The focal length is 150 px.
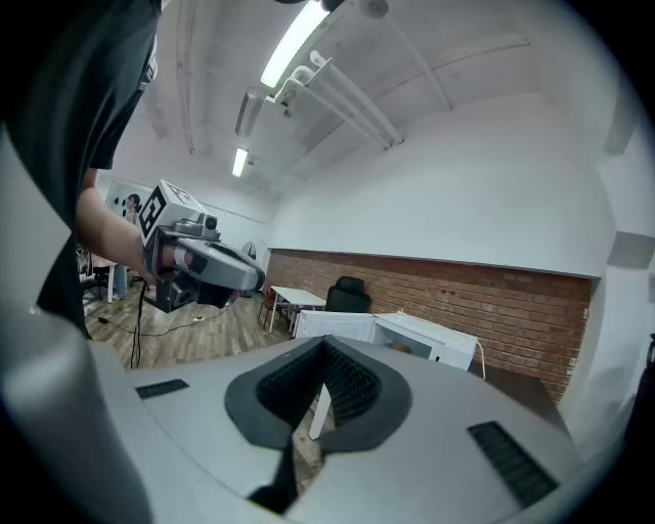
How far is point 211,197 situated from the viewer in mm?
3445

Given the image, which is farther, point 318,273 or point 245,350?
point 318,273

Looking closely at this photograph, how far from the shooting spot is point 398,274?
4.376 feet

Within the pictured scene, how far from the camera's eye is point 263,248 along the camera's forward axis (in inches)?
172.34

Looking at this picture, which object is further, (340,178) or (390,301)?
(340,178)

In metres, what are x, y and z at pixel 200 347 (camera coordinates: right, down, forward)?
(-1.337, 0.908, 1.222)

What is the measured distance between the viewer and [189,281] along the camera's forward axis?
0.537 ft

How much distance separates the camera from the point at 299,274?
9.122 ft

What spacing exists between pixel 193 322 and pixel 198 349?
25.22 inches

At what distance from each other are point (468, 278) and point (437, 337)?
0.74 m

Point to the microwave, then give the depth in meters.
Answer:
[416,339], 0.498 meters

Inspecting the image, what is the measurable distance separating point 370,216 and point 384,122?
1.07 m

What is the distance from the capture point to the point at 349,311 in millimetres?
1518

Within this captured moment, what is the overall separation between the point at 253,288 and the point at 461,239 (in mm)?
1241

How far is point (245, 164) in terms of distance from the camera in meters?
3.12

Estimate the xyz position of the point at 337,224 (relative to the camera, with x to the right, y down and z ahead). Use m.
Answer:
(0.132, -0.488, 2.019)

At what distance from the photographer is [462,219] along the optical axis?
873 millimetres
